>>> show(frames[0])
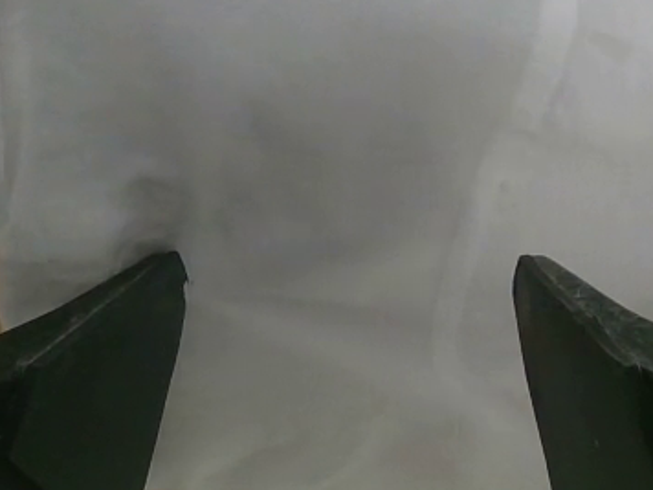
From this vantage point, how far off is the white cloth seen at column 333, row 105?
approx. 14.1 cm

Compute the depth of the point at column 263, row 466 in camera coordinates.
approx. 18.4 cm

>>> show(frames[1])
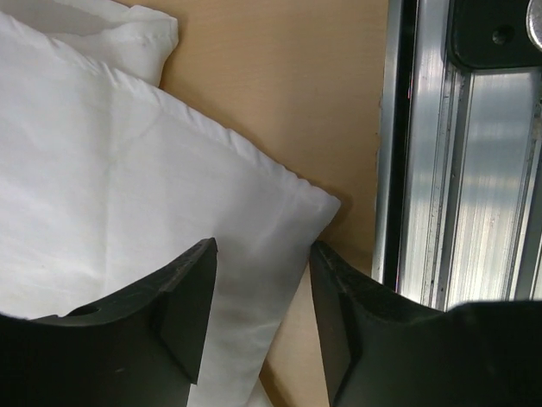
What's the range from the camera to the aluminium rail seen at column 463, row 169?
approx. 12.4 cm

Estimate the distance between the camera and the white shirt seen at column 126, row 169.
approx. 16.4 cm

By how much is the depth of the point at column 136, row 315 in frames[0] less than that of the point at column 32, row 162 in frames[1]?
4.9 cm

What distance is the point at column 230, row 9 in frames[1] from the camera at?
approx. 13.9 cm

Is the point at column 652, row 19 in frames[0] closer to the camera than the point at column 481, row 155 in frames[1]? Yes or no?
no

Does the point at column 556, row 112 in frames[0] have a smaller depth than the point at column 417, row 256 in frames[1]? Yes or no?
no

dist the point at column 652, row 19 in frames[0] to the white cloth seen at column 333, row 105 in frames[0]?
approx. 7.5 cm

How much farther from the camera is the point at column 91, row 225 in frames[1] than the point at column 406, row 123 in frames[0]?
2.6 cm

